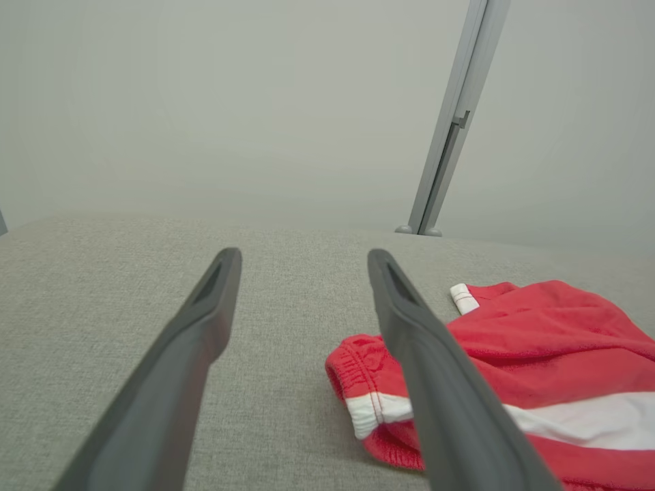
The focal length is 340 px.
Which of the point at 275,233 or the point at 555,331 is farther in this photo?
the point at 275,233

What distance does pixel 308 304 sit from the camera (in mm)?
303

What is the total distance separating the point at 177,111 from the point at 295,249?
447mm

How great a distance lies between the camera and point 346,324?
287mm

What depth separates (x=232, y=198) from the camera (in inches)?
28.81

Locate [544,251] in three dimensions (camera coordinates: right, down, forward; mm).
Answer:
(304, 8, 478)

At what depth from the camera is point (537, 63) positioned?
0.62 metres

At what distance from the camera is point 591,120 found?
0.67 metres

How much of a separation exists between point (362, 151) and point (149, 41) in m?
0.45

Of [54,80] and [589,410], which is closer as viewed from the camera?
[589,410]

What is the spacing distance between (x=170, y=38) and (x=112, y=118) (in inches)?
7.97

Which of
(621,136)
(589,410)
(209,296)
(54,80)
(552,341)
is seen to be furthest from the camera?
(621,136)

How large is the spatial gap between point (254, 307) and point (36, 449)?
164mm

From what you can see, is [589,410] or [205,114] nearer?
[589,410]

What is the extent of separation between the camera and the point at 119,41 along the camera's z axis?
22.46 inches

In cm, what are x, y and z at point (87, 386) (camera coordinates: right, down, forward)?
(-15.7, 9.3, 21.3)

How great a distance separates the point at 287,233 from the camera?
42.9 cm

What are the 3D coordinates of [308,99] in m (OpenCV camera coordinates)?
(-0.037, -0.280, 0.634)

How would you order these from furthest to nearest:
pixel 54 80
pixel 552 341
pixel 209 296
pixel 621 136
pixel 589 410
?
pixel 621 136
pixel 54 80
pixel 552 341
pixel 589 410
pixel 209 296

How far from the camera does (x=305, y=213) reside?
75.6 centimetres

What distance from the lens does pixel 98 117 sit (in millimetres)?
637

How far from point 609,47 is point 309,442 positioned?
82.3 cm

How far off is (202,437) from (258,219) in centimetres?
59.1
